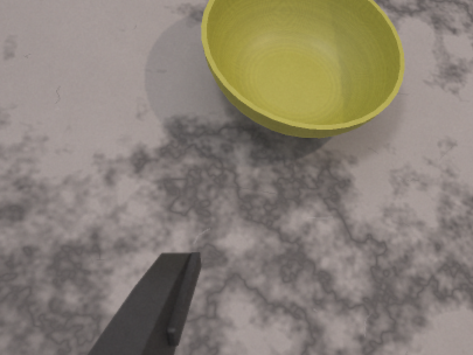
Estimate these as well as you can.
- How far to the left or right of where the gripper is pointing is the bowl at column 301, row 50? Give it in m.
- Left 0.011 m
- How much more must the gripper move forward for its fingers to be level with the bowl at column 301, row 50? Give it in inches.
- Approx. 10.4 in
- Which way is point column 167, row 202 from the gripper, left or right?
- Left
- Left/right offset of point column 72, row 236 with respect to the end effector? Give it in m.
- Left 0.132 m
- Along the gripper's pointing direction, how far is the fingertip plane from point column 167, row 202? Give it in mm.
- Approx. 157 mm
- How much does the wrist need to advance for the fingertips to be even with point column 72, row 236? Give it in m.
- Approx. 0.131 m
